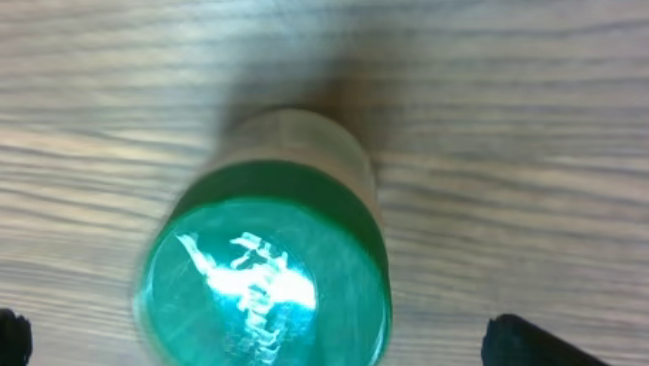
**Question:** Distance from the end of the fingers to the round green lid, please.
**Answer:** About 17 mm

